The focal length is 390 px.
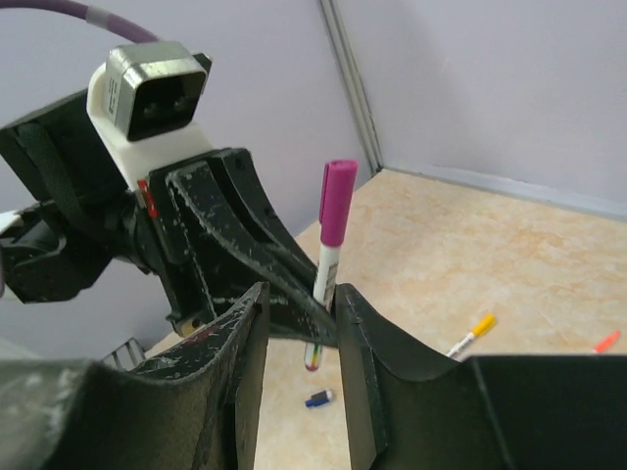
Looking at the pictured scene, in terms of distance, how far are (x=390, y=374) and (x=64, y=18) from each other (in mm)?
757

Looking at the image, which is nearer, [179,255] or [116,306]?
[179,255]

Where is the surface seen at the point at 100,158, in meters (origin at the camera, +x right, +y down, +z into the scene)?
(-0.134, -0.051, 0.240)

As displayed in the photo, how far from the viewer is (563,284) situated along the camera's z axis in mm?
547

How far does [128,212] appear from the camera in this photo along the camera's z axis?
0.254 m

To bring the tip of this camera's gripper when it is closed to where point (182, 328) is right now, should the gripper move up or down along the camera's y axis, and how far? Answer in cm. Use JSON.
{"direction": "down", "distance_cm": 3.3}

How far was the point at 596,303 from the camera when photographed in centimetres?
50.8

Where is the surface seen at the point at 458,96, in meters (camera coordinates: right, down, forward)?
(0.282, -0.277, 0.745)

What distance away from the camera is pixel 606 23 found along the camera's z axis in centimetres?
50.2

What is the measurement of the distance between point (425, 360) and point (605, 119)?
26.63 inches

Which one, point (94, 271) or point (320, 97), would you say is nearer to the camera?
point (94, 271)

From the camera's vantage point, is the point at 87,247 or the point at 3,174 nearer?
the point at 87,247

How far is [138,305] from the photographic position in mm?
793

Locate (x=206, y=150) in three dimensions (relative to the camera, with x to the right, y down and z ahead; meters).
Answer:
(-0.064, -0.053, 0.229)

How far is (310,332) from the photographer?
0.203 metres

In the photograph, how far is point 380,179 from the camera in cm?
96.0

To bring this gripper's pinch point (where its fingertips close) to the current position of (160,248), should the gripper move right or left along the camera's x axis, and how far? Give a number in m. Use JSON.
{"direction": "left", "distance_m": 0.081}

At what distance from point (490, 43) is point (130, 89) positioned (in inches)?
25.67

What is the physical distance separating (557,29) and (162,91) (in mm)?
607

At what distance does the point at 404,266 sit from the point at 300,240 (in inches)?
10.71

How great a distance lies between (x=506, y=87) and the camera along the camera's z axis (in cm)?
65.8

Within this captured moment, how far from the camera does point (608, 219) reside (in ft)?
2.004

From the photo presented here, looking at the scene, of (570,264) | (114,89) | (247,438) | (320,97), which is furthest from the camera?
(320,97)

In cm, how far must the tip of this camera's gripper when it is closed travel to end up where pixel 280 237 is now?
7.2

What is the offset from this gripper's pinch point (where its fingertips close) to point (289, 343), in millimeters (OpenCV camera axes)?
(-36, 157, 497)

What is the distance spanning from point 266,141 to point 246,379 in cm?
80.8

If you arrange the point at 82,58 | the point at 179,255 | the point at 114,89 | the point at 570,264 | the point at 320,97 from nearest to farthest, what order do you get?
the point at 114,89 < the point at 179,255 < the point at 570,264 < the point at 82,58 < the point at 320,97
